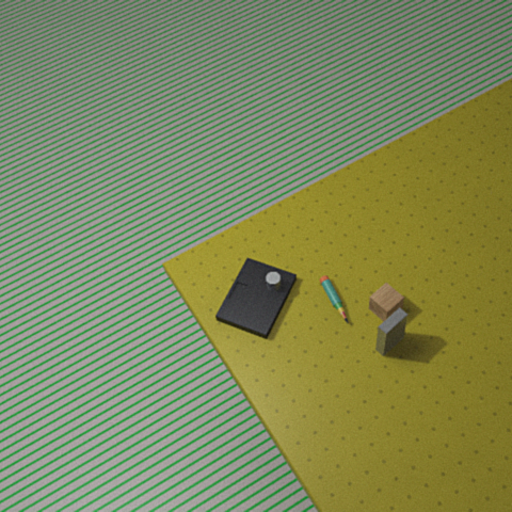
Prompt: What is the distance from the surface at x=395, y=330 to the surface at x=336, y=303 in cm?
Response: 11.9cm.

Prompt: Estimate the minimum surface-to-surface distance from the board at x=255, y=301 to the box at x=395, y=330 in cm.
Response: 16.0cm.

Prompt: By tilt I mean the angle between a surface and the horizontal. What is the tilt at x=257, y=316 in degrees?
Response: 0°.

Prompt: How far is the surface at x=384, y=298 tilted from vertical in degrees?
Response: 90°.

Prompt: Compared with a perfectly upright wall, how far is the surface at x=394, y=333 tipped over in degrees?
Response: 1°.

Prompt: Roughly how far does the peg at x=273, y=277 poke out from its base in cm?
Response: 2.4cm.

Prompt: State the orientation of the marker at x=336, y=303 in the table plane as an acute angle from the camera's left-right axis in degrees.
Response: 68°.

